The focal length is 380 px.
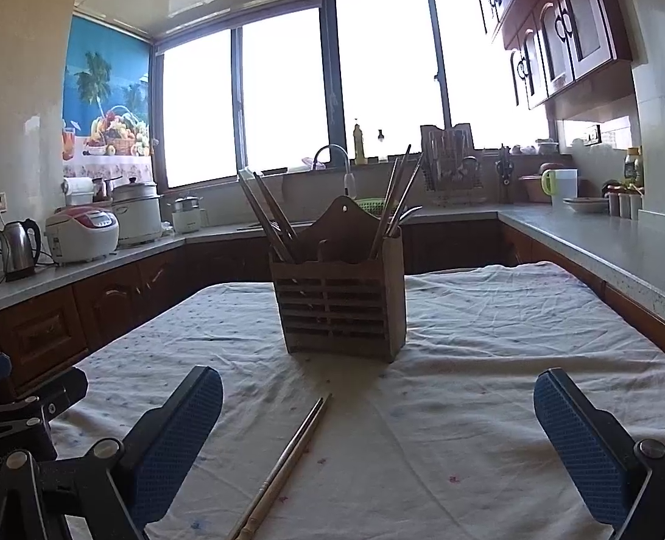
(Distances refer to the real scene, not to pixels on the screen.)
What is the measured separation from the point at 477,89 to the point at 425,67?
33.8cm

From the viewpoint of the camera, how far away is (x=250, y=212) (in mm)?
2157

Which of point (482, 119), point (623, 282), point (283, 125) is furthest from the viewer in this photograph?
point (283, 125)

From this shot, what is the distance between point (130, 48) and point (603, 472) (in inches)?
114.19

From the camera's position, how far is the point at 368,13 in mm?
1946

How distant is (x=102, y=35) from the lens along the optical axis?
1702 millimetres

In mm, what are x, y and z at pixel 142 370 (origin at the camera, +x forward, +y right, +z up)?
(434, -251, -130)

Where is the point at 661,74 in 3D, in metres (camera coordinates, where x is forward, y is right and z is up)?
(0.520, 0.742, 0.455)

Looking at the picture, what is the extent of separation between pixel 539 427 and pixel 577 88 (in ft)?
4.383

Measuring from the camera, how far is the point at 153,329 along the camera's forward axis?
59.2cm

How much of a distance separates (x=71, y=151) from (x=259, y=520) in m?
2.180

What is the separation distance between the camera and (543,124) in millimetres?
1805

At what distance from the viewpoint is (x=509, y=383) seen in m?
0.317

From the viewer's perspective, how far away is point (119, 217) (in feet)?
5.285

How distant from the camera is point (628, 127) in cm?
101.9

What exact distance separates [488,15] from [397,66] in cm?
65.0

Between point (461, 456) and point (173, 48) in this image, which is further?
point (173, 48)

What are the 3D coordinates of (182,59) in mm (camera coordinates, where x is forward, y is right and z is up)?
(2274, -1135, 1502)

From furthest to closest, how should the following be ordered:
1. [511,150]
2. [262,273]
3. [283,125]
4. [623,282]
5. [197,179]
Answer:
[197,179], [283,125], [511,150], [262,273], [623,282]

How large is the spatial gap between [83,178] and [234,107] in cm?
108.7

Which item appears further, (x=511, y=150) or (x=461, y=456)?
(x=511, y=150)

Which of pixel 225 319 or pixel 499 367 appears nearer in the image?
pixel 499 367

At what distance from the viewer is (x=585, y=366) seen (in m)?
0.303
